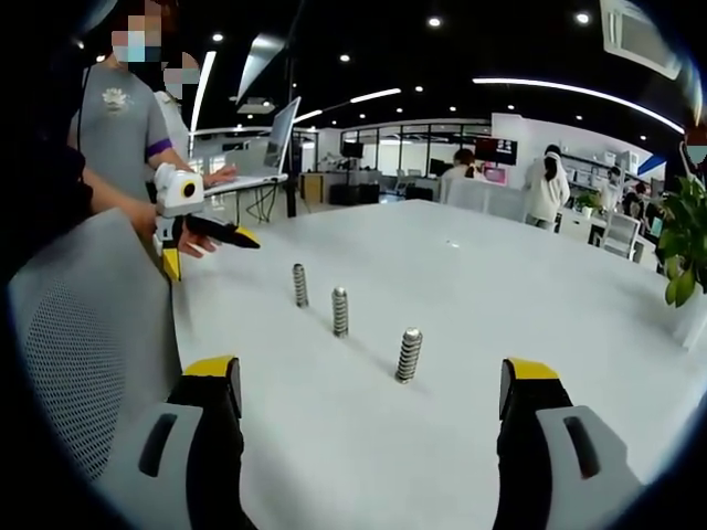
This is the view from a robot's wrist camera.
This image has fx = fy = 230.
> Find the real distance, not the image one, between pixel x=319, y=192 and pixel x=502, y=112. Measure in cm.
464.2 centimetres
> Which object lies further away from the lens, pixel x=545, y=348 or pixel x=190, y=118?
pixel x=190, y=118
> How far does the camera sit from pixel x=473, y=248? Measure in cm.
55.8 centimetres
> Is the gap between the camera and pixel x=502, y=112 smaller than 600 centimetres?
yes
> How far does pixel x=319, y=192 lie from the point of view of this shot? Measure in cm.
522.1 centimetres
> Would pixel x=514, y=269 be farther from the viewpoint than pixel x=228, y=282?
yes
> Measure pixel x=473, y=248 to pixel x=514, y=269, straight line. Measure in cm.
13.9 centimetres
